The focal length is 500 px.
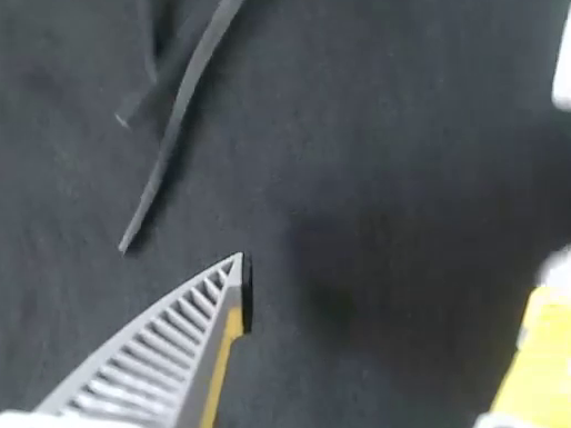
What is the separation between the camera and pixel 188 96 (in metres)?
0.150

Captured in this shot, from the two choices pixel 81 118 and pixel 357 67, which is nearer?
pixel 357 67

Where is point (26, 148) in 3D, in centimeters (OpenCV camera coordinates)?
(-8.6, -2.2, 16.6)

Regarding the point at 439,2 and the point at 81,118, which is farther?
the point at 81,118

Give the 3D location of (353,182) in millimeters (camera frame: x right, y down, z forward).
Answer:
(19, -8, 137)

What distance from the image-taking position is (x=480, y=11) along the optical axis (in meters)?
0.130

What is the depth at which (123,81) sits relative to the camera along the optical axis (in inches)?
6.16

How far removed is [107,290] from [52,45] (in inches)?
3.26

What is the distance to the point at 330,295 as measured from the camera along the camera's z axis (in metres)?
0.139

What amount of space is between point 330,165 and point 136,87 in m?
0.067

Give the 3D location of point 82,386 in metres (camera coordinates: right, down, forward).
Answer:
(-0.034, 0.029, 0.087)

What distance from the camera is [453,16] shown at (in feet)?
0.430

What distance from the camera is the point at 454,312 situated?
5.14 inches

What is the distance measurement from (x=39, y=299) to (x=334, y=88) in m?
0.115

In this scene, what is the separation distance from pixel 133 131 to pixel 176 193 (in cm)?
2.5

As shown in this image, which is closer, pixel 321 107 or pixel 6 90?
pixel 321 107

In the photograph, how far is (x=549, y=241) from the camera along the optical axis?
0.125 metres

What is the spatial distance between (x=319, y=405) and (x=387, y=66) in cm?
9.3

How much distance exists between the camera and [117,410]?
8.2 cm

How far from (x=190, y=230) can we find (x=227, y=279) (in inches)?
1.55

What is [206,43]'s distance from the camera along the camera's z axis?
0.149 meters
